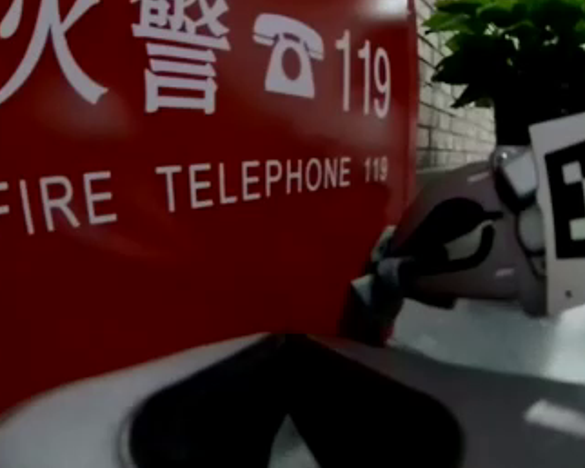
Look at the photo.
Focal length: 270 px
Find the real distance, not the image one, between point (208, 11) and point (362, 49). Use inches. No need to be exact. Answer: 4
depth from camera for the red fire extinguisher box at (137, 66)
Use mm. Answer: 76
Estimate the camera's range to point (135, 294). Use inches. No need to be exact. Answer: 4
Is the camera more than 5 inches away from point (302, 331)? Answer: Yes.
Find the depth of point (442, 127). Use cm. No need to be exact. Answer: 77
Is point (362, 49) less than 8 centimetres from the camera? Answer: No.
